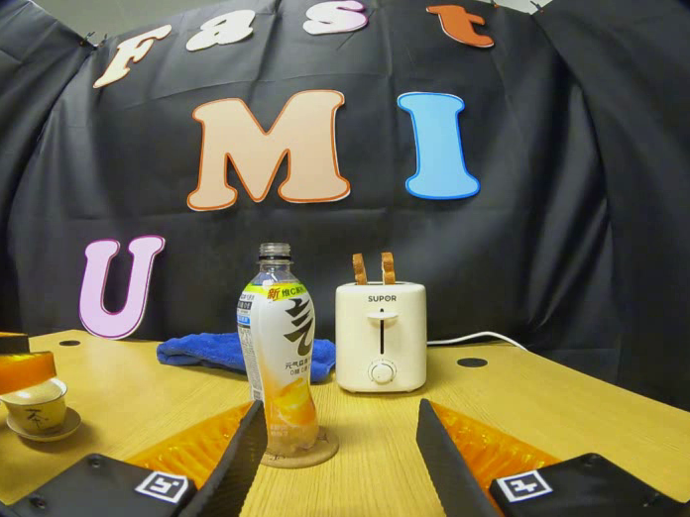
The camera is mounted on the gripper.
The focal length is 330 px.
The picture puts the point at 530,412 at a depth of 0.278 m.
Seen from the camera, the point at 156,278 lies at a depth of 0.644 m.
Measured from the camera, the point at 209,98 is 0.657 m away.
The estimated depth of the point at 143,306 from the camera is 0.615 m.
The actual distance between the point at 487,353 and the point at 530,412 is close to 0.274 m.
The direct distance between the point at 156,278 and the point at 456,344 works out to 0.692 m.
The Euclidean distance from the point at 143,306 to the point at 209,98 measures 0.596 m.
